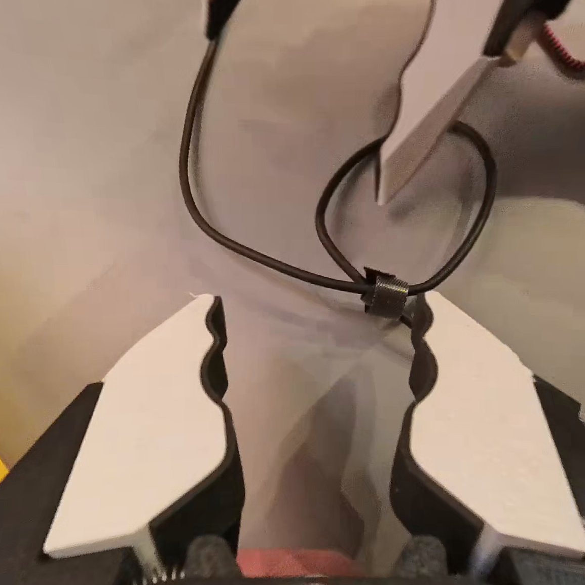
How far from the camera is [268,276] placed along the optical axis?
7.29 inches

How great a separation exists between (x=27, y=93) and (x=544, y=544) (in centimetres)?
29.3

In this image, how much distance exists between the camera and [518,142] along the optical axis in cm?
18.7

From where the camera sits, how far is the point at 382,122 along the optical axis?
201 mm

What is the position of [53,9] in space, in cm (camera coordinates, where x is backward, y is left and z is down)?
(-25.6, 13.3, -15.7)

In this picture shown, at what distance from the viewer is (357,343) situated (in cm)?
16.9

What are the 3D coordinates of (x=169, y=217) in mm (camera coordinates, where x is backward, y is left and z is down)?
(-202, 58, -34)

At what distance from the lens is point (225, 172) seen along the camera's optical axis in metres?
0.206

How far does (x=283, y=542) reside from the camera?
149mm

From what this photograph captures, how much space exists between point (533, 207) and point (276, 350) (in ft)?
0.422

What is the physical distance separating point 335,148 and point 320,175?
1.6 cm

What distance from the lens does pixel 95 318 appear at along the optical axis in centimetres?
19.2

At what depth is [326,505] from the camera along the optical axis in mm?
151

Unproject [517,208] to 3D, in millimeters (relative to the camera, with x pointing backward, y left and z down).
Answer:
(-177, -99, -36)

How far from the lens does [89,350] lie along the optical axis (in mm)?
187
